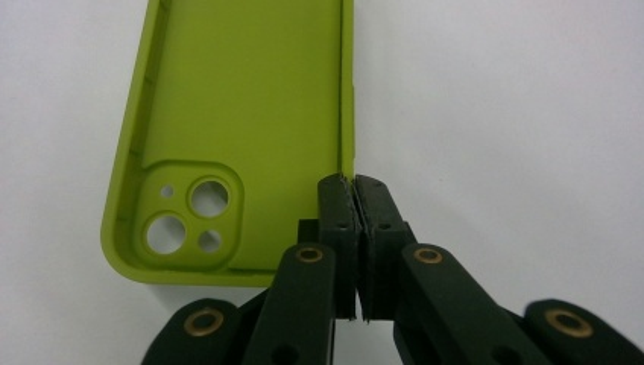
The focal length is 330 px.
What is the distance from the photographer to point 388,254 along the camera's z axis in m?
0.072

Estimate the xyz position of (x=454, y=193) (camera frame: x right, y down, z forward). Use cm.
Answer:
(5.9, 0.5, 14.5)

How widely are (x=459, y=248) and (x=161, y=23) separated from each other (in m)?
0.140

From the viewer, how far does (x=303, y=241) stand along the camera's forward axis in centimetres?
7.9

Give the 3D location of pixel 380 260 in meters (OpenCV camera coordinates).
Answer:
(0.013, 0.017, 0.072)

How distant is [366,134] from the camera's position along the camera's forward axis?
0.485 feet

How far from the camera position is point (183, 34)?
108mm

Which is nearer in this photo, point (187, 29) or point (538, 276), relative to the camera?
point (187, 29)

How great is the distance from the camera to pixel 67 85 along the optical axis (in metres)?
0.138

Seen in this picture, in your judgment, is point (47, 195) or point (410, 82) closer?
point (47, 195)

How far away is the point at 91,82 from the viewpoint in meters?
0.139

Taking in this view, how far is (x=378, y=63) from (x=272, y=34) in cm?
6.3

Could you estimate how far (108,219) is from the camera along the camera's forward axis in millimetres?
84

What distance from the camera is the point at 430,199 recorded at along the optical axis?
0.144 meters

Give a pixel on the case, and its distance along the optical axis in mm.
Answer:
[243,98], 103 mm

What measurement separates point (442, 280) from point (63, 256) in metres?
0.134

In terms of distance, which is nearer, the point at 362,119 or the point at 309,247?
the point at 309,247

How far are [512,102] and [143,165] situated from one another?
163 millimetres
